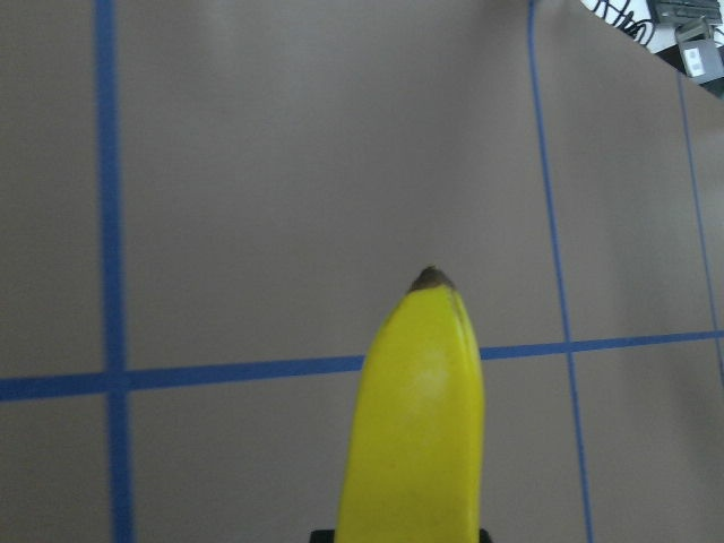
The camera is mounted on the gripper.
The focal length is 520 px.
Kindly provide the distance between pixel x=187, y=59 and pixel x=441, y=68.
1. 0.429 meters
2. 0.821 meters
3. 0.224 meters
3.
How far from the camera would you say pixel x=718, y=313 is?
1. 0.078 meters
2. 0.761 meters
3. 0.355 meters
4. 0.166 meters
2.
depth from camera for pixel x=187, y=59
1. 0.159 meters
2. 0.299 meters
2.
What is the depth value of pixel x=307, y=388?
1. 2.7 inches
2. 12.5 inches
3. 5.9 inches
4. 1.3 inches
2.
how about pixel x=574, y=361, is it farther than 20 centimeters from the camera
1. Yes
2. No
1.
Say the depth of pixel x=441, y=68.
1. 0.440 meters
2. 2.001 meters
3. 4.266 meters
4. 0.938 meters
1.
